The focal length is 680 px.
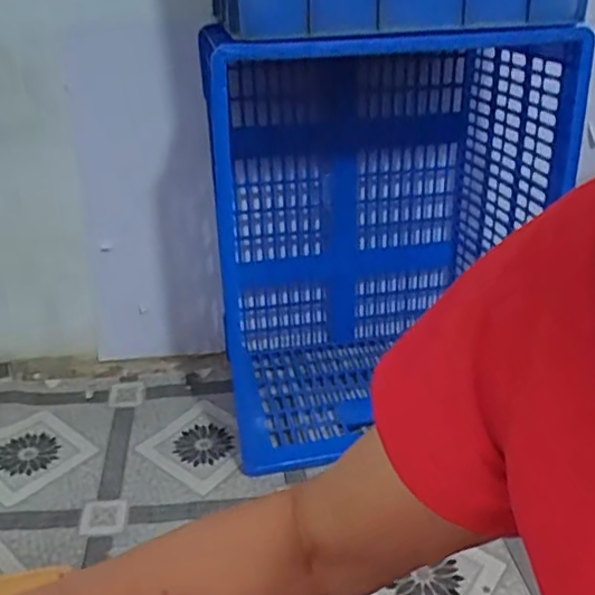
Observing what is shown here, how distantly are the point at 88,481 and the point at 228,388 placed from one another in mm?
406

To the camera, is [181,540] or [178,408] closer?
[181,540]

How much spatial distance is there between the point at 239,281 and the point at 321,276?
21.3 cm

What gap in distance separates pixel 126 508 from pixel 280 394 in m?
0.472

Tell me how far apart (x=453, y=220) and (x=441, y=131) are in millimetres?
229

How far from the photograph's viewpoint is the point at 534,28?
1.137 m

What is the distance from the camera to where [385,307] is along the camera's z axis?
1.779 m

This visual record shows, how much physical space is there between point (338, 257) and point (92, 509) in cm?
83.6

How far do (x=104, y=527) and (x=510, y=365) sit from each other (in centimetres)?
114.6

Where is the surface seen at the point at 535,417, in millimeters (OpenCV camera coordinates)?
(79, 40, 226)

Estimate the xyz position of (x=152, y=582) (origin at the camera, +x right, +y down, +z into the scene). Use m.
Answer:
(-0.073, 0.144, 0.344)

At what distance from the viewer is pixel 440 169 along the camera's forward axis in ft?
5.502

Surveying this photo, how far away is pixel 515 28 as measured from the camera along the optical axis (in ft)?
3.716

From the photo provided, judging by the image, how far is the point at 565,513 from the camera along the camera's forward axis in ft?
0.718

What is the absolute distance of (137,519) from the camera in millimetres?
1260

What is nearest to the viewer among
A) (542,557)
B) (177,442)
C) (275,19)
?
(542,557)

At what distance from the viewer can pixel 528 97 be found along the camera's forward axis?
1.338m

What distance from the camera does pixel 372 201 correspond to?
5.547 feet

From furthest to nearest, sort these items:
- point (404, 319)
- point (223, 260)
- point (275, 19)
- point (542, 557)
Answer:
1. point (404, 319)
2. point (223, 260)
3. point (275, 19)
4. point (542, 557)

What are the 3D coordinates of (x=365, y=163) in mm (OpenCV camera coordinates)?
(165, -325, 1649)

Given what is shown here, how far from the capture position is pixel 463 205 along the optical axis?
1.690 metres

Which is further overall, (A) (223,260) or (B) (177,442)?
(A) (223,260)

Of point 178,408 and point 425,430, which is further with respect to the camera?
point 178,408
